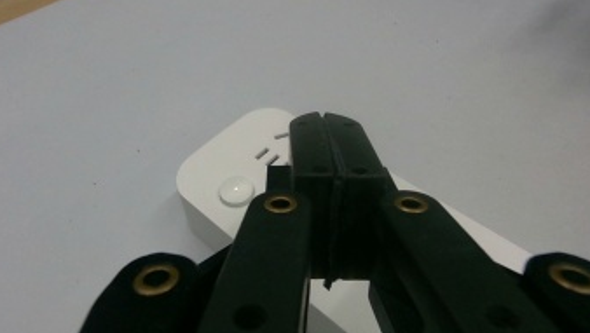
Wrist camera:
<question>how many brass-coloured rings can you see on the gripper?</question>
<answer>There are four brass-coloured rings in view.</answer>
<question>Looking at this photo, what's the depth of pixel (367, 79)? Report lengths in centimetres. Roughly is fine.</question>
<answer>26</answer>
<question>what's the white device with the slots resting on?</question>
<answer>It's resting on a pale, flat surface.</answer>
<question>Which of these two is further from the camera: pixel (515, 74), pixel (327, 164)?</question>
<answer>pixel (515, 74)</answer>
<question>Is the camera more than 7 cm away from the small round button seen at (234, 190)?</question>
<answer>Yes</answer>
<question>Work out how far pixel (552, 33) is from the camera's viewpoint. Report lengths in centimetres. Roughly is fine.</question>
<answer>29</answer>
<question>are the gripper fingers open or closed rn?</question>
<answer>The gripper fingers are closed, with their tips together.</answer>
